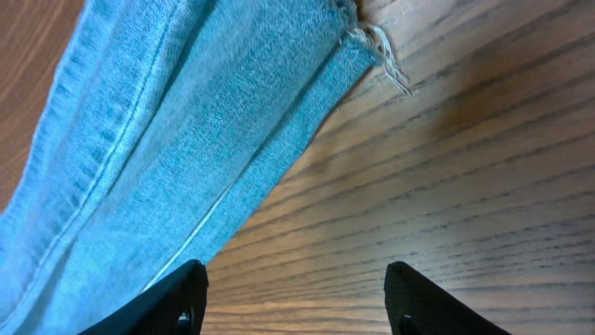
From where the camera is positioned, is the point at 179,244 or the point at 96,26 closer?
the point at 96,26

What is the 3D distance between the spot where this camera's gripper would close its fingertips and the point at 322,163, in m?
0.065

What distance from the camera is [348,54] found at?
12.4cm

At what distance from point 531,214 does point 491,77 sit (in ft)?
0.185

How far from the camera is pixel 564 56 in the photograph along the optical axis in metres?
0.098

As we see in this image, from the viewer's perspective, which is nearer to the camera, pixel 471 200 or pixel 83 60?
pixel 471 200

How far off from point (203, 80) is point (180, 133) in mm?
33

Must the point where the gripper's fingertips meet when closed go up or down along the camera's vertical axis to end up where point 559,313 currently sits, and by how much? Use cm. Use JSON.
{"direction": "down", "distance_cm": 2.7}

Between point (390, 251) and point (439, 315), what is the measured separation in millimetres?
89

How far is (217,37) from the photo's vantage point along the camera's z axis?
14.3cm

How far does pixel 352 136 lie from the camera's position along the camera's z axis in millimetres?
136

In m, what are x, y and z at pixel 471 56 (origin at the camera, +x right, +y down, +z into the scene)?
(0.064, -0.040, 0.108)

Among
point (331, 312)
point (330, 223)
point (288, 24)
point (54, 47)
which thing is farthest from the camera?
point (54, 47)

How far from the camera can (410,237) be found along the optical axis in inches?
5.56

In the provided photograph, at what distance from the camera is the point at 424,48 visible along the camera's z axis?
0.372 ft

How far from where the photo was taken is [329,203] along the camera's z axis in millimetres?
153

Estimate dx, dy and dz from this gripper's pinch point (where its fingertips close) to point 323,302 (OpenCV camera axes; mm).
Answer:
(17, 46, 82)

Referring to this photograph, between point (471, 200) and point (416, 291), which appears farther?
point (471, 200)

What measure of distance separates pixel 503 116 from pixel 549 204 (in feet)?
0.126

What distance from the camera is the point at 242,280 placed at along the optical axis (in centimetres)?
20.0

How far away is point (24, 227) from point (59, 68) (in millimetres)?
185

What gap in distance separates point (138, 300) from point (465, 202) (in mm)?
123

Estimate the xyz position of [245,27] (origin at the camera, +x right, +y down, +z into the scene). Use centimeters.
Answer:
(-2.2, -6.1, 13.2)

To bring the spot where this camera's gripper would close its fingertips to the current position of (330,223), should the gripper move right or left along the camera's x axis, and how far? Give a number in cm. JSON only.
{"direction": "right", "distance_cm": 1.9}

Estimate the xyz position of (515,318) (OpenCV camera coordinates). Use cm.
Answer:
(9.9, 6.8, 13.4)

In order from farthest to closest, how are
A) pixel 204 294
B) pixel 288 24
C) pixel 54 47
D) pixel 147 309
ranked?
pixel 54 47, pixel 288 24, pixel 204 294, pixel 147 309

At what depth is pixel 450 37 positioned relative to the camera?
0.357ft
